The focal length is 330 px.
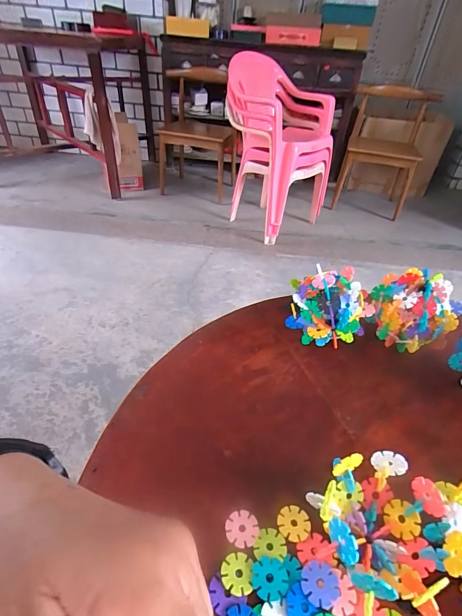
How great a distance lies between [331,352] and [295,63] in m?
2.037

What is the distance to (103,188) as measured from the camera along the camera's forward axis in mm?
2230

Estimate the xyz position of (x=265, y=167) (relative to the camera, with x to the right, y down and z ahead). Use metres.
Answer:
(0.171, -0.692, 1.638)

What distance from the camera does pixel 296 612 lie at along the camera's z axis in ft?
0.903

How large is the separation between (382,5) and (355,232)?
1385mm

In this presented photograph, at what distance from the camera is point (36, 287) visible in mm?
1397

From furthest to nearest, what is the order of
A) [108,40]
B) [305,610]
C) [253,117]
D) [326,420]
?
[108,40], [253,117], [326,420], [305,610]

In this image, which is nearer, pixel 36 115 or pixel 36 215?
pixel 36 215

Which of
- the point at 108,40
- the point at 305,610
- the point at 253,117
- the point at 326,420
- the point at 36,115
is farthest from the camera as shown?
the point at 36,115

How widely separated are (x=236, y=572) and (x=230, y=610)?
2.6 centimetres

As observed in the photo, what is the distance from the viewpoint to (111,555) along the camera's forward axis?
109 millimetres

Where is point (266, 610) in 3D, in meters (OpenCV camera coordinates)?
(0.029, 0.250, 0.275)

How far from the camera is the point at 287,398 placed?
44.7 cm

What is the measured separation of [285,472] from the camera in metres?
0.371

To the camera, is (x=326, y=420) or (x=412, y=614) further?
(x=326, y=420)

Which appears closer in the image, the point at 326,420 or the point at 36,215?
the point at 326,420

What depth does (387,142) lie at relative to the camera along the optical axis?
2135 millimetres

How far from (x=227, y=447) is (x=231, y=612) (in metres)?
0.145

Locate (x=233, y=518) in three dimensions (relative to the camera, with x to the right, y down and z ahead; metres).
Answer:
(0.002, 0.208, 0.329)

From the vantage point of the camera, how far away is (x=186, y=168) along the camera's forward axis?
8.333ft

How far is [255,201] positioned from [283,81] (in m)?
0.684

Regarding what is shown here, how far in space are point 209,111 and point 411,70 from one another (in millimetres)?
1365

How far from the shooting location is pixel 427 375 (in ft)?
1.625
